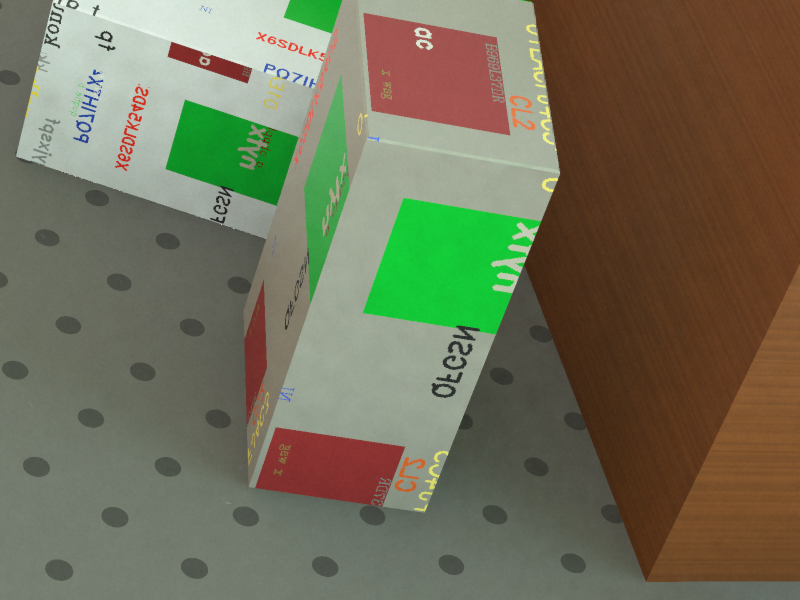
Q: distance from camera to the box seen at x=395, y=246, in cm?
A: 95.7 centimeters
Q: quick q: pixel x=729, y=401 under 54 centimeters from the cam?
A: No
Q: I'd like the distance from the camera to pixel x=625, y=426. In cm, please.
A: 107.2 centimeters
